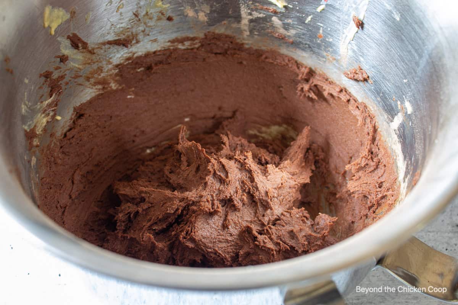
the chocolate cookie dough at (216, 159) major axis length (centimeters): 17.5
